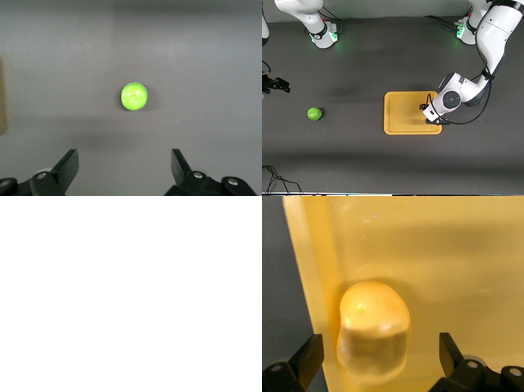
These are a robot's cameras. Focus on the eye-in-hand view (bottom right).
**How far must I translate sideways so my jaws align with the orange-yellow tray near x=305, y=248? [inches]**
left by 2.3 in

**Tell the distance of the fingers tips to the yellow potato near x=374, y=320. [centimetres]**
2.6 cm

